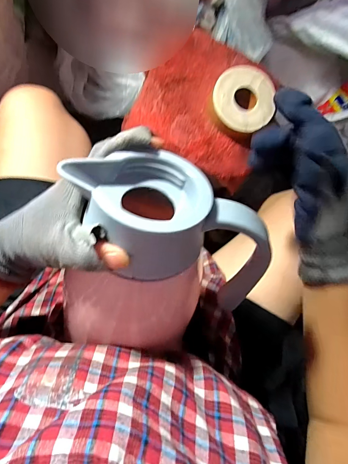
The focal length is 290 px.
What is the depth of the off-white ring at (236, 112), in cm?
45.5
